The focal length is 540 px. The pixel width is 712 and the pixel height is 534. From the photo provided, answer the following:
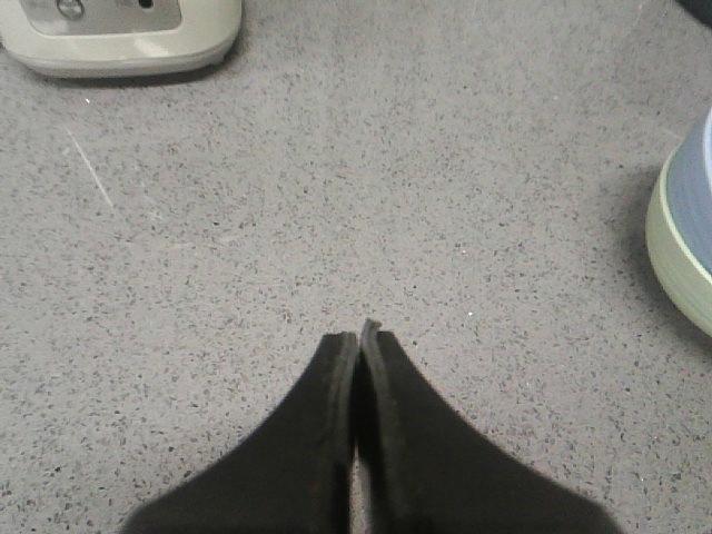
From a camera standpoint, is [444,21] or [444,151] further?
[444,21]

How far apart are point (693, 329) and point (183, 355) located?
0.850ft

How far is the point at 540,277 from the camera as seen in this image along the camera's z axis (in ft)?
0.98

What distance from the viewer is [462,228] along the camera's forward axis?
314mm

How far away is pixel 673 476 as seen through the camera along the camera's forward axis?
9.59 inches

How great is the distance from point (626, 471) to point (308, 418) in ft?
0.72

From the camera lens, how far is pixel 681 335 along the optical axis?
28.3cm

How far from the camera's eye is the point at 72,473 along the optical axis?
0.23 m

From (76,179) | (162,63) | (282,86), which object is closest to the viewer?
(76,179)

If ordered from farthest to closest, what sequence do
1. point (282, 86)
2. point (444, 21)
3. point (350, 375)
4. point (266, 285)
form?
point (444, 21), point (282, 86), point (266, 285), point (350, 375)

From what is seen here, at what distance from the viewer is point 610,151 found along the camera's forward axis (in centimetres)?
35.6

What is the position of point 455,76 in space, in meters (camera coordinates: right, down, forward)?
(0.070, -0.118, 0.390)

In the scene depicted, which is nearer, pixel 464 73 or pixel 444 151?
pixel 444 151

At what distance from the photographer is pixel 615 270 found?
30.4 centimetres

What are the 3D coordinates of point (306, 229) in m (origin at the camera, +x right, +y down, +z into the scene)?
(-0.028, -0.007, 0.307)

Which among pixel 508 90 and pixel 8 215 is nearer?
pixel 8 215

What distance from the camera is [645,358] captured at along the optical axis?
0.28 meters

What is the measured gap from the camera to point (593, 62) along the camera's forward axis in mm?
406

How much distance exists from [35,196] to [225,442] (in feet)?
0.60

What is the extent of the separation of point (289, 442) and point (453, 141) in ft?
0.99

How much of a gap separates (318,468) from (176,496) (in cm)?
1.7

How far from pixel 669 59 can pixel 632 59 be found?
1.14 inches

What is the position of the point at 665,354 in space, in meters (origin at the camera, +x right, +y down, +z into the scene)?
(0.155, 0.056, 0.277)
